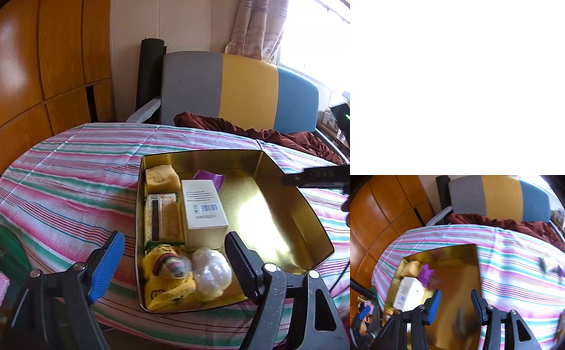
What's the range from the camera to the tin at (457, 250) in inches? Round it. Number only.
9

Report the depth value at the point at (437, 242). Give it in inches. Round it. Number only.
13

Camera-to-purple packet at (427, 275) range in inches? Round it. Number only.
8

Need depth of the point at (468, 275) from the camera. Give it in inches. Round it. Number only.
8

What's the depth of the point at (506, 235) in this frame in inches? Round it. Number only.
10

